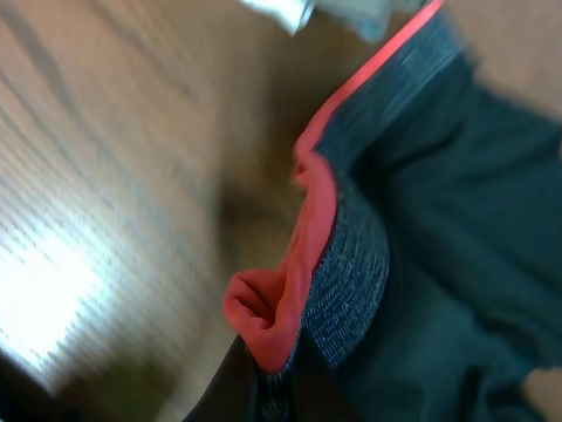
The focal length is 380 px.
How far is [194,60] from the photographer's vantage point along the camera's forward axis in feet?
0.818

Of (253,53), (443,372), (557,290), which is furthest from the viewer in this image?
(557,290)

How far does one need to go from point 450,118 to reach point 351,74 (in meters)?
0.088

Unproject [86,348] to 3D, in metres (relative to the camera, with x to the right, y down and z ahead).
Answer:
(-0.122, 0.086, 0.235)

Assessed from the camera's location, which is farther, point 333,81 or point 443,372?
point 443,372

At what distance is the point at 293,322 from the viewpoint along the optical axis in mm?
81

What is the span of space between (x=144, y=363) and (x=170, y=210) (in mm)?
102

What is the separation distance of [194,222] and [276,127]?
0.087m

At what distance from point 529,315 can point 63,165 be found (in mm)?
380

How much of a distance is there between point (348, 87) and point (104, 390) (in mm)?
262

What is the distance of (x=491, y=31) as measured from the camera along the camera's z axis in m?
0.324

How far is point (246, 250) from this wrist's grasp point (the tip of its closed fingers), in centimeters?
17.1

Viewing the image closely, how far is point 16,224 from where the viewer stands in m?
0.221

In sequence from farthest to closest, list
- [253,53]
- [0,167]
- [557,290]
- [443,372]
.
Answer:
[557,290] → [443,372] → [253,53] → [0,167]

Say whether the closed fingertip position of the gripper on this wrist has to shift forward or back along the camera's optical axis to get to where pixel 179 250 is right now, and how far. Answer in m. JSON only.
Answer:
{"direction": "forward", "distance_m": 0.156}

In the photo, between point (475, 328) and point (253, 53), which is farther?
point (475, 328)

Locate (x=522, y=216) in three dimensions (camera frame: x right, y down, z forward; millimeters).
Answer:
(208, 5, 329)

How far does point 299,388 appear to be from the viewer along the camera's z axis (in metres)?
0.063

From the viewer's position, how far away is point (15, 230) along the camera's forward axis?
0.725ft

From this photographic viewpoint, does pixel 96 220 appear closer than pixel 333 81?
Yes

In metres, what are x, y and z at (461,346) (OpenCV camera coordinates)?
(0.146, 0.109, 0.307)

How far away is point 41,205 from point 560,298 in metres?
0.419

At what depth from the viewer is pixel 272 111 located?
267mm

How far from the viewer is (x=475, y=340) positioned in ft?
1.030

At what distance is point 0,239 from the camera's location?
0.219m

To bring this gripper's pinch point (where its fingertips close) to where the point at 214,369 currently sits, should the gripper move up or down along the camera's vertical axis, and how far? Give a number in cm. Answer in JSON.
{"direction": "down", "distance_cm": 7.5}

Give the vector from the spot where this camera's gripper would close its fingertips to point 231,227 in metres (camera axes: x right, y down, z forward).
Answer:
(-0.032, -0.022, 0.165)
